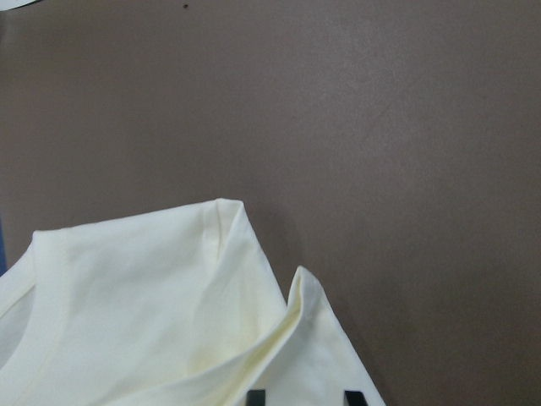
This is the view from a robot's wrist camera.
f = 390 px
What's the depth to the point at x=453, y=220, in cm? 20.5 centimetres.
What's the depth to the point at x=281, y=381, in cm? 19.7 centimetres.
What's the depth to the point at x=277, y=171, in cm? 23.8 centimetres.
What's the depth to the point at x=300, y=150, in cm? 23.7 centimetres.
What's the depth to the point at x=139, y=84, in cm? 28.2 centimetres.
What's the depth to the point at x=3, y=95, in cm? 31.3 centimetres.
